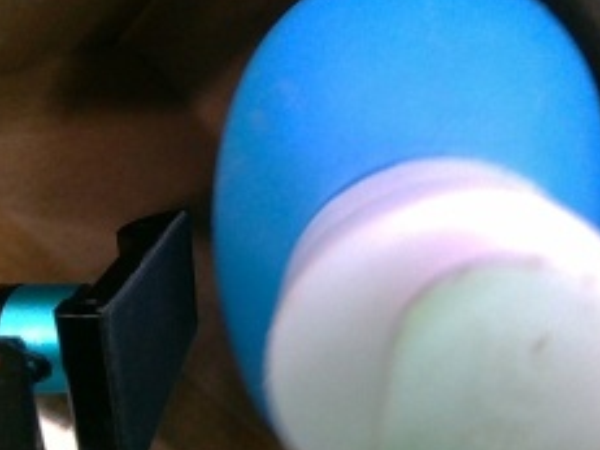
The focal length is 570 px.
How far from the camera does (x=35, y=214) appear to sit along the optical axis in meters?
0.105

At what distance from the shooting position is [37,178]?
114mm

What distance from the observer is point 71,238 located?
98mm

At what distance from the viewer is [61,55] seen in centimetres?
16.2

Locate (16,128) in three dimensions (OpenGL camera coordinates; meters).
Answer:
(-0.059, 0.020, -0.121)

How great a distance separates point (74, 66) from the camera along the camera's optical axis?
16.5 centimetres

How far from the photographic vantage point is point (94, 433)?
70 millimetres

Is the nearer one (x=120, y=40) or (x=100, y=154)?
(x=100, y=154)

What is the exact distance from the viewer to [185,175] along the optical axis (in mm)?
171

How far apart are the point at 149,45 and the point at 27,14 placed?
0.109 meters

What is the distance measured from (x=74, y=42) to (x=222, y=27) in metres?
0.068

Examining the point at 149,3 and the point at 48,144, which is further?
the point at 149,3

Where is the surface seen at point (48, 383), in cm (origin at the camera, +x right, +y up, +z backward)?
(-3.2, -2.0, -7.3)

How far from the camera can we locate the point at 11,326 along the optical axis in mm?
72

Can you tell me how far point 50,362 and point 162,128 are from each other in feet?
0.398

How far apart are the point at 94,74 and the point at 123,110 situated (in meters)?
0.015

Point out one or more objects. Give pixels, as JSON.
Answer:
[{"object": "stiff white cap", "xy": [458, 355]}]

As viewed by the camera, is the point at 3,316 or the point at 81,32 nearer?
the point at 3,316
